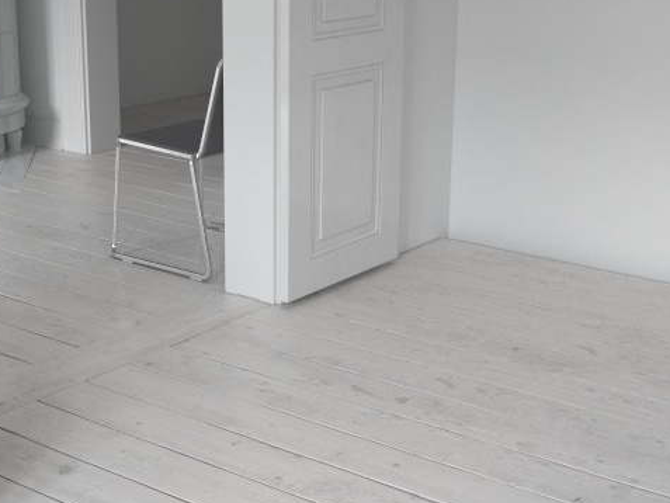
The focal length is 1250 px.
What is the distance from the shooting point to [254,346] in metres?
3.84

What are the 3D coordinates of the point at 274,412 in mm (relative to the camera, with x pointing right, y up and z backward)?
(-163, -434, -3376)

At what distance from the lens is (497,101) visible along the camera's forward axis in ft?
15.8

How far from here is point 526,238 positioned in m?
4.88

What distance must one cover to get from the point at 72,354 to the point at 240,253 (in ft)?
2.45

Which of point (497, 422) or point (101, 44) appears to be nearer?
point (497, 422)

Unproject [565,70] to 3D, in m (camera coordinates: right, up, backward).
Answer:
(0.86, 0.67, -4.62)

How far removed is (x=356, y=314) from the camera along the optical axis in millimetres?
4142

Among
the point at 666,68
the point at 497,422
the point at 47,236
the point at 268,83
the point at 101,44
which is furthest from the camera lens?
the point at 101,44

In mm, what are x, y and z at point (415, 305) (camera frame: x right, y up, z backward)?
(272, -183, -4233)

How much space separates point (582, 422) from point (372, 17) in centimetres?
166

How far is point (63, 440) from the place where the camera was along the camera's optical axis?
320 cm

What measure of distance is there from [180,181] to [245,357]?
89.1 inches

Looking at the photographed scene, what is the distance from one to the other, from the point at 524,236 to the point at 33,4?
3.01 m

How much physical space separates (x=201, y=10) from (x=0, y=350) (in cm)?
470

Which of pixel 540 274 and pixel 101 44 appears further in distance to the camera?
pixel 101 44

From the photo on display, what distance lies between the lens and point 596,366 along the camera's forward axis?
3.72 m

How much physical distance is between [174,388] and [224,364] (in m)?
0.22

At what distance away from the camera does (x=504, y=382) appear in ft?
11.8

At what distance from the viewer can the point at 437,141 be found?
4890mm

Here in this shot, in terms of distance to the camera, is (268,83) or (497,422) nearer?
(497,422)

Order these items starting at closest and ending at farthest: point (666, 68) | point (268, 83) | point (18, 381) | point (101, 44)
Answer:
point (18, 381), point (268, 83), point (666, 68), point (101, 44)

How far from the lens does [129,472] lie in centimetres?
303
